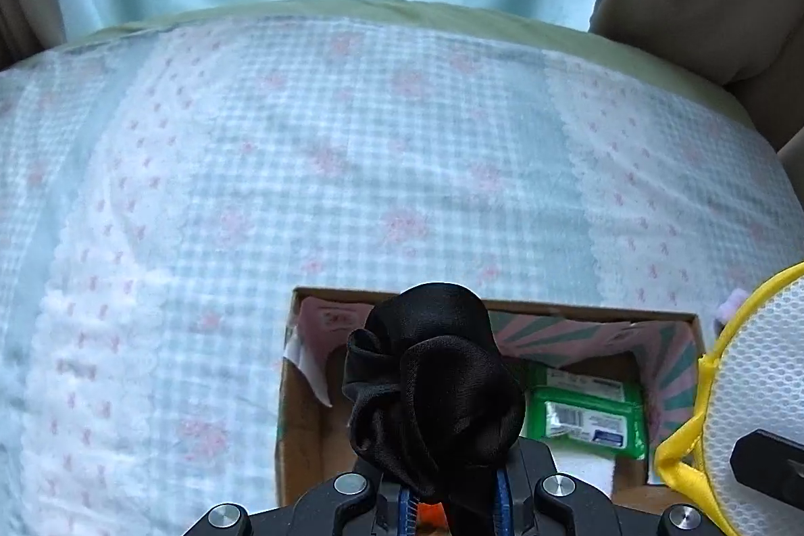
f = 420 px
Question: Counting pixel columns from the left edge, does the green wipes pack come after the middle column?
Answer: yes

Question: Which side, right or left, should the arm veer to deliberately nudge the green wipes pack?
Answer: right

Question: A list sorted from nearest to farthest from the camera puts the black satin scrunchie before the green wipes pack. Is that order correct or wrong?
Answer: correct

